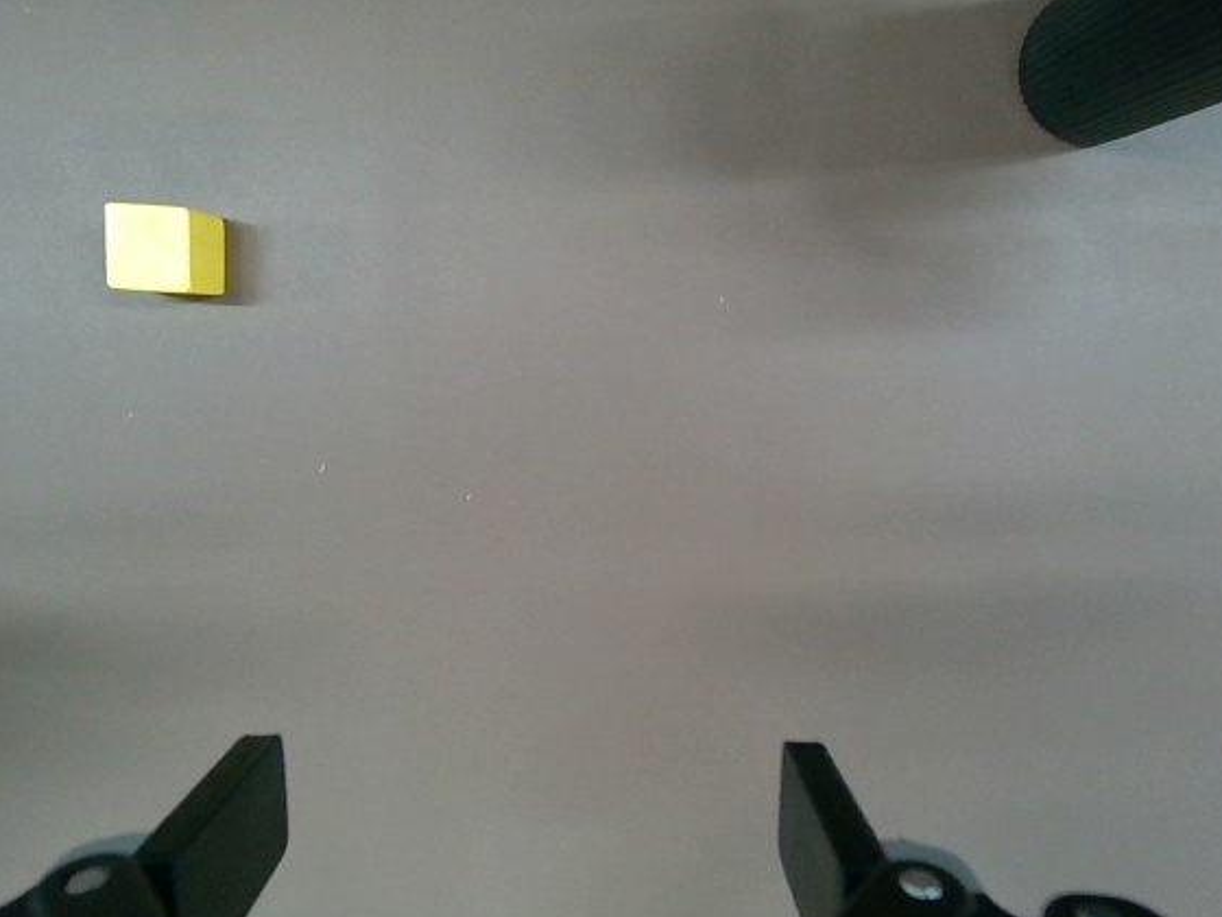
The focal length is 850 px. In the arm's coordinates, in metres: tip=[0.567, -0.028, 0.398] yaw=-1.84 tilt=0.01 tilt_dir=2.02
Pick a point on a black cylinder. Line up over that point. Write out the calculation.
Black cylinder: pixel (1175, 27)
Spot straight below the gripper: (579, 473)
Gap right in the image ≈ 0.266 m
Gap up in the image ≈ 0.218 m
Image right, in the arm's axes = (cos(yaw), sin(yaw)) = (cos(-1.84), sin(-1.84)) = (-0.266, -0.964)
Image up, in the arm's axes = (-sin(yaw), cos(yaw)) = (0.964, -0.266)
Move = gap right × image right + gap up × image up = 0.266 × (-0.266, -0.964) + 0.218 × (0.964, -0.266) = (0.139, -0.314) m
Goal = tip + move = (0.567, -0.028) + (0.139, -0.314) = (0.706, -0.342) m
Distance to move = √(0.139² + (-0.314)²) = 0.343 m
Already lined up (within 0.02 m)? 0.343 ≥ 0.02, so no
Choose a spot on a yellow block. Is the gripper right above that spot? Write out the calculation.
Yellow block: pixel (162, 245)
Spot straight below the gripper: (579, 473)
Gap right in the image ≈ -0.239 m
Gap up in the image ≈ 0.143 m
Image right, in the arm's axes = (cos(yaw), sin(yaw)) = (cos(-1.84), sin(-1.84)) = (-0.266, -0.964)
Image up, in the arm's axes = (-sin(yaw), cos(yaw)) = (0.964, -0.266)
Move = gap right × image right + gap up × image up = -0.239 × (-0.266, -0.964) + 0.143 × (0.964, -0.266) = (0.201, 0.192) m
Goal = tip + move = (0.567, -0.028) + (0.201, 0.192) = (0.768, 0.164) m
Distance to move = √(0.201² + 0.192²) = 0.278 m
Lined up (within 0.02 m)? 0.278 ≥ 0.02, so no
